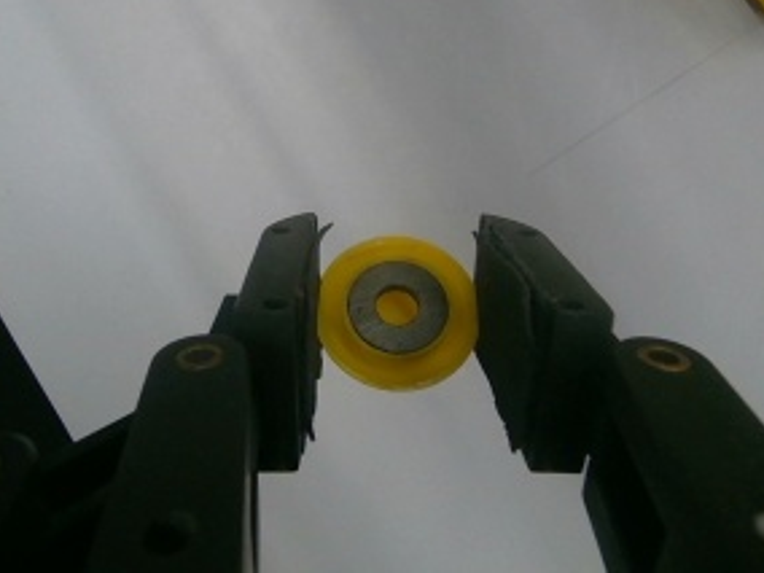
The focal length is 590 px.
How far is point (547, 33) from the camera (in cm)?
23.9
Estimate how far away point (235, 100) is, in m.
0.24
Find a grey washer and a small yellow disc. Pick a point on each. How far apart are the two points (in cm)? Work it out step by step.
Grey washer: at (394, 275), depth ≈ 9.2 cm
Small yellow disc: at (410, 367), depth ≈ 9.1 cm
Difference across the image ≈ 1.4 cm
Depth difference = 9.2 − 9.1 = 0.1 cm
Total distance = √(difference across the image² + depth difference²) = √(1.4² + 0.1²) = 1.4 cm
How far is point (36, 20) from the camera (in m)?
0.24
